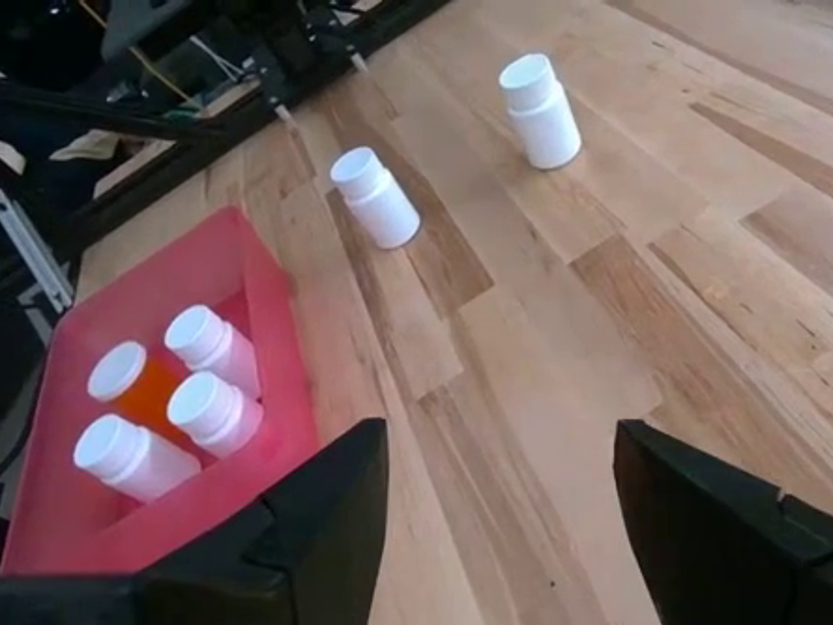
Q: After rotating the image 360 degrees, is the white bottle @ column 135, row 461 on the right or left of the white-capped bottle @ column 386, row 214?
A: left
Q: Coming at the white bottle @ column 135, row 461 from the same side as the white-capped bottle @ column 386, row 214: is that the right or left in the camera image?
A: right
Q: Viewing this photo on a small screen that starts at the top and scrolls down, which of the white-capped bottle @ column 386, row 214 or the white bottle @ column 135, row 461 comes into view first?
A: the white-capped bottle
